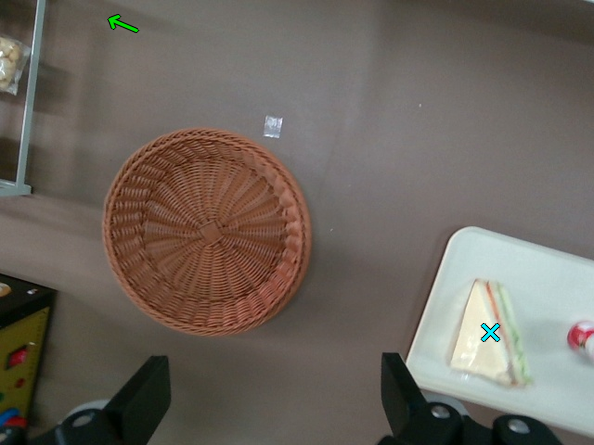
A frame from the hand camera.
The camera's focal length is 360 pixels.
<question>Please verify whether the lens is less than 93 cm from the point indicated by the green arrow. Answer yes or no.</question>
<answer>yes</answer>
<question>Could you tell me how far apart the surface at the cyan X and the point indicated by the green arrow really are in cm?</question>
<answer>74.2 cm</answer>
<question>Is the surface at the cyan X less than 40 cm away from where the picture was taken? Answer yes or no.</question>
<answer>no</answer>
